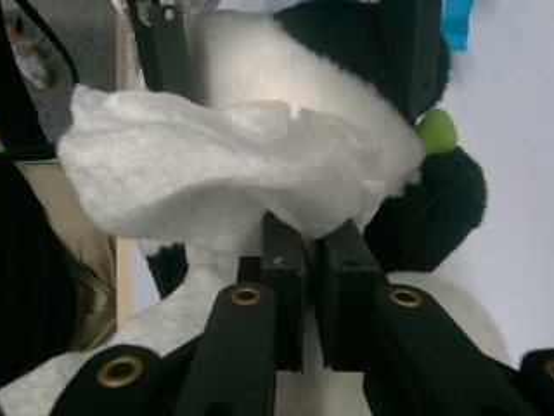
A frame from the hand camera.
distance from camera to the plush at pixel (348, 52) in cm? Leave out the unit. 13.5
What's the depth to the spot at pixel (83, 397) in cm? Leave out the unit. 4.9
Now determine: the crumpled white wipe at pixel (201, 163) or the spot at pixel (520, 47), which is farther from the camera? spot at pixel (520, 47)
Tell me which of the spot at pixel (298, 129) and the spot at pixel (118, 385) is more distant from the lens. spot at pixel (298, 129)
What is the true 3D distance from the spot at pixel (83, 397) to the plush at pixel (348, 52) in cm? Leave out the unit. 12.9
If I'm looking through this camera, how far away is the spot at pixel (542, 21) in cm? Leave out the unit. 33.0
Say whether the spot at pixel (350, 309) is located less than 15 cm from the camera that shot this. Yes.
